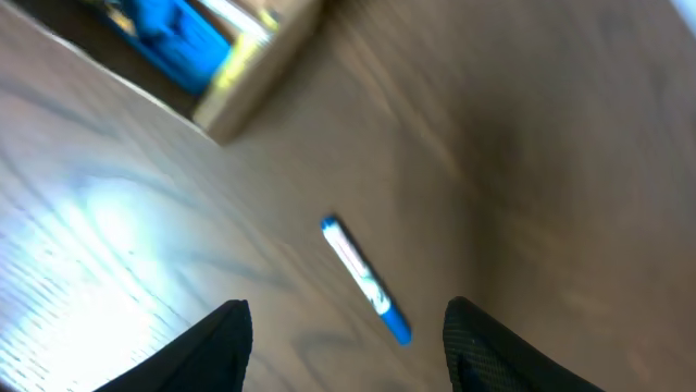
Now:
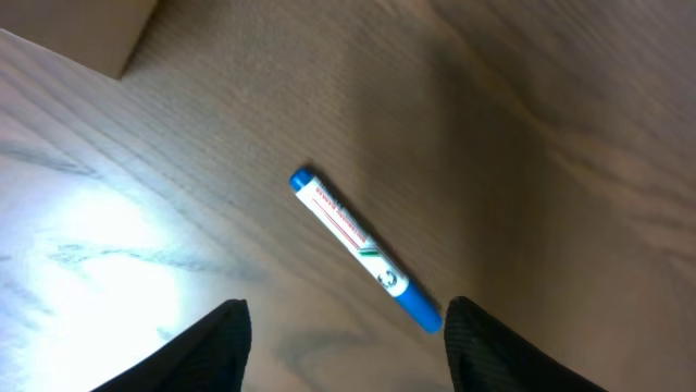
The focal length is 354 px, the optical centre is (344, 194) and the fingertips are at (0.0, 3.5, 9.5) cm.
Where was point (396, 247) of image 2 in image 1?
[385, 279]
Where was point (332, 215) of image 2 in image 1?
[345, 249]
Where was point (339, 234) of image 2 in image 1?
[348, 264]
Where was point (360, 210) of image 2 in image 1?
[363, 250]
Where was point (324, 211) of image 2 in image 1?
[339, 246]
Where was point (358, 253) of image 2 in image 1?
[359, 279]
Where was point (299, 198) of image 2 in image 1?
[324, 235]
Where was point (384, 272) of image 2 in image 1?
[375, 295]
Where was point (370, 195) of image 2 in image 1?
[372, 241]
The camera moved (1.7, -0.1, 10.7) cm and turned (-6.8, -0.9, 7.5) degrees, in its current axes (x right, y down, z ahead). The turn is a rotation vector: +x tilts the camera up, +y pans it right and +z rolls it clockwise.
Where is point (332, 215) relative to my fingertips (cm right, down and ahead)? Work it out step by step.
Match in image 1: (345, 249)
Lens distortion: small
Corrected for the turn = (345, 249) rotated by (6.8, 0.9, -7.5) degrees = (355, 206)
Parallax in x = 355 − 332 = 23 px
Pixels from centre = 355 − 344 = 11 px
Depth = (focal length × move right − pixels from centre × move ahead) / parallax = (354 × 1.7 − 11 × 10.7) / 23 = (601.8 − 117.7) / 23 = 484.1 / 23 = 21.0 cm
Right of the camera = (x − centre x) × depth / focal length = (332 − 344) × 21.0 / 354 = -0.7 cm
Down from the camera = (y − centre y) × depth / focal length = (215 − 194) × 21.0 / 354 = 1.2 cm
Offset = (right, down, depth) − fingertips = (-0.7, 1.2, 21.0) − (0.0, 3.5, 9.5) = (-0.7, -2.3, 11.5) cm
Is that point where the fingertips would close? no
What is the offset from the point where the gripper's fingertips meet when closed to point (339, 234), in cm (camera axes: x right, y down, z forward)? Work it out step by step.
Match in image 1: (348, 264)
Lens distortion: small
Corrected for the turn = (348, 264) rotated by (6.8, 0.9, -7.5) degrees = (360, 220)
Parallax in x = 360 − 339 = 21 px
Pixels from centre = 360 − 344 = 16 px
Depth = (focal length × move right − pixels from centre × move ahead) / parallax = (354 × 1.7 − 16 × 10.7) / 21 = (601.8 − 171.2) / 21 = 430.6 / 21 = 20.5 cm
Right of the camera = (x − centre x) × depth / focal length = (339 − 344) × 20.5 / 354 = -0.3 cm
Down from the camera = (y − centre y) × depth / focal length = (234 − 194) × 20.5 / 354 = 2.3 cm
Offset = (right, down, depth) − fingertips = (-0.3, 2.3, 20.5) − (0.0, 3.5, 9.5) = (-0.3, -1.2, 11.0) cm
Is that point where the fingertips would close? no
